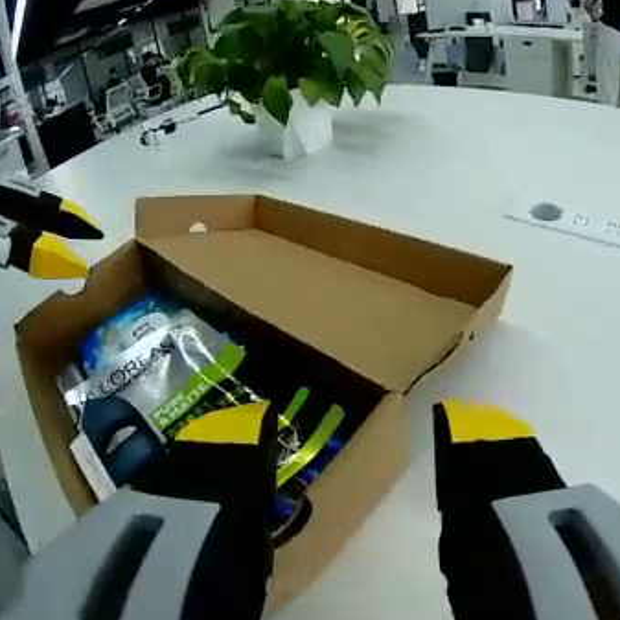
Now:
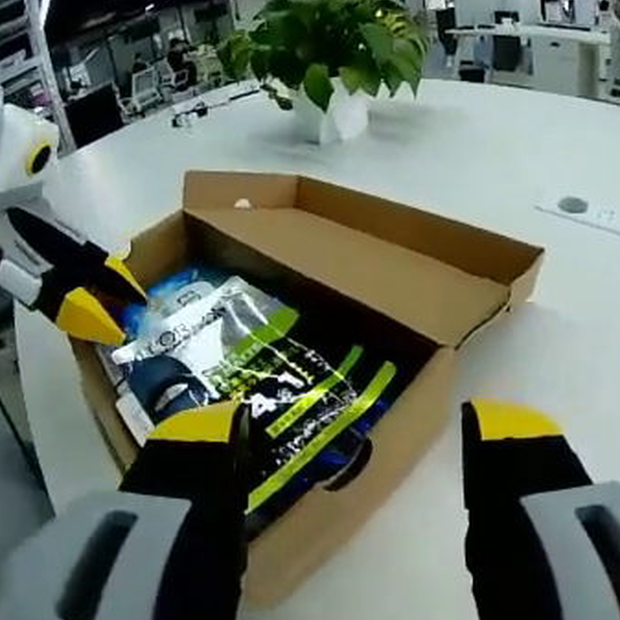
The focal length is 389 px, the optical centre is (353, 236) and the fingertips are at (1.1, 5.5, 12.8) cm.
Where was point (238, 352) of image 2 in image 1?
[185, 392]
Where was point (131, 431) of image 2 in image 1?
[85, 475]
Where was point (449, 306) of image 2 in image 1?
[405, 339]
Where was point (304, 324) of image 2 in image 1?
[249, 364]
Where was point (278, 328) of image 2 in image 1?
[224, 367]
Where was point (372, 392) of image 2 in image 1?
[317, 441]
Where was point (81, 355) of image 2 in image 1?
[37, 395]
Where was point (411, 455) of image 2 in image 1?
[367, 498]
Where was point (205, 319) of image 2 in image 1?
[154, 356]
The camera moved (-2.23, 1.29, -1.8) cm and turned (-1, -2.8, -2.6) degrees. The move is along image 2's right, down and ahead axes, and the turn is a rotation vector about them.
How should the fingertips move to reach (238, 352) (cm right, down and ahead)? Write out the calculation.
Same point in image 1: (185, 392)
Lens distortion: too large to triangulate
Estimated depth: about 22.5 cm
Right of the camera: about -7.1 cm
Down from the camera: about 7.2 cm
From the fingertips = (right, down, depth) - fingertips = (-7.1, 7.2, 22.5) - (1.1, 5.5, 12.8) = (-8.2, 1.7, 9.7) cm
Between the fingers? no
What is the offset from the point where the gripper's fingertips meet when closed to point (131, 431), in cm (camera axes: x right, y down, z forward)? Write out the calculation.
Same point in image 1: (85, 475)
Lens distortion: too large to triangulate
Estimated depth: about 17.7 cm
Right of the camera: about -12.9 cm
Down from the camera: about 11.3 cm
From the fingertips = (right, down, depth) - fingertips = (-12.9, 11.3, 17.7) - (1.1, 5.5, 12.8) = (-14.0, 5.8, 4.9) cm
Between the fingers? no
